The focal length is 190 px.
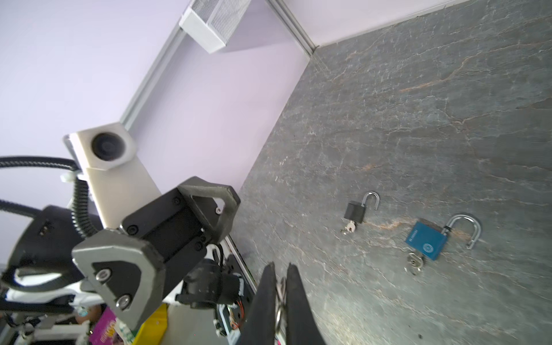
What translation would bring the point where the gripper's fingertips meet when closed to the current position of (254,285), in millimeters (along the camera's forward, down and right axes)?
(376, 220, -58)

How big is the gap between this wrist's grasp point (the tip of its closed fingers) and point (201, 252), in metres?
0.12

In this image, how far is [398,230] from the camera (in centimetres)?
30.6

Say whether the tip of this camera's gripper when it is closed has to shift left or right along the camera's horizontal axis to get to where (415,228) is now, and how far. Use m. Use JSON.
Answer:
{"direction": "right", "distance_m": 0.199}

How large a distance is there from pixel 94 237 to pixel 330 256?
1.127ft

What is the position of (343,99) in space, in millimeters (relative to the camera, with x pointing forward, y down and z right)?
(520, -168, 172)

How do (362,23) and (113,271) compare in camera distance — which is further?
(362,23)

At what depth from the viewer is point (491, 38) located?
1.063 feet

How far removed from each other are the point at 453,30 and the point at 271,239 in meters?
0.57

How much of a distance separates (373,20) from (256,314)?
2.324ft

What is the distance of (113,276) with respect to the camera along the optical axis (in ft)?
0.43

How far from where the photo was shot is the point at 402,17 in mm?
491

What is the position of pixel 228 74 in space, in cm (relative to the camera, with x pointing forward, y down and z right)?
(65.9, -29.1, -17.1)

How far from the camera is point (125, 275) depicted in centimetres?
13.3

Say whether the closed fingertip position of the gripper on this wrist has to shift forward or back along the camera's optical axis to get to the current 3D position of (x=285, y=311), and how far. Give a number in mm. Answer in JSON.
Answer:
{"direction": "back", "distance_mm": 27}

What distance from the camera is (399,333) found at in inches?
10.12

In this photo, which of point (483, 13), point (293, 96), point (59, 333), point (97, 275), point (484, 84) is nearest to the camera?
point (97, 275)

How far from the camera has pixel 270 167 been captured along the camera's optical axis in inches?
24.78

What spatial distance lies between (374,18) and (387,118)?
13.11 inches

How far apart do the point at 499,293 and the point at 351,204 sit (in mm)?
200

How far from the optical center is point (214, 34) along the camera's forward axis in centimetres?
47.3

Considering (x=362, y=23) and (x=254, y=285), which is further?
(x=362, y=23)

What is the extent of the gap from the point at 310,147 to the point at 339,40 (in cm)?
38.7

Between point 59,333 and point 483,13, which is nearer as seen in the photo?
point 483,13

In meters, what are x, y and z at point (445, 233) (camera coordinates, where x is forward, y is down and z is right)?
(0.264, 0.087, 0.226)

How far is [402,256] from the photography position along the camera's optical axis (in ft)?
0.94

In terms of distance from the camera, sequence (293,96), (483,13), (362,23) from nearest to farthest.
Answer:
(483,13)
(362,23)
(293,96)
